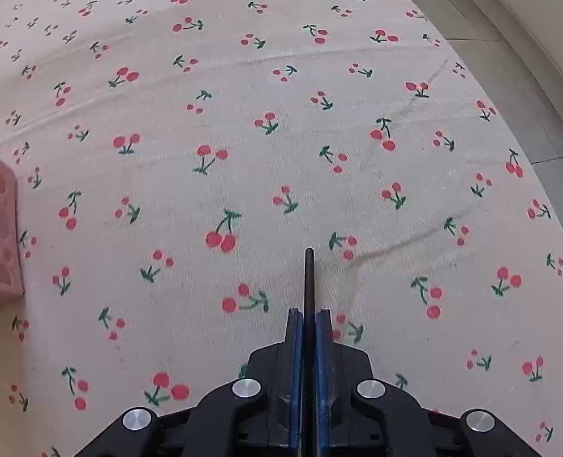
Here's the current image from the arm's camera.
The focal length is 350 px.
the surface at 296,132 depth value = 6.1 inches
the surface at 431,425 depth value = 2.4 inches
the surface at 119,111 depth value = 6.1 inches
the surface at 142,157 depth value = 5.8 inches
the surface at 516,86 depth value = 20.6 inches
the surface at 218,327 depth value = 4.9 inches
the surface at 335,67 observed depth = 6.6 inches
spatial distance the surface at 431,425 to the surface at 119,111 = 7.0 inches
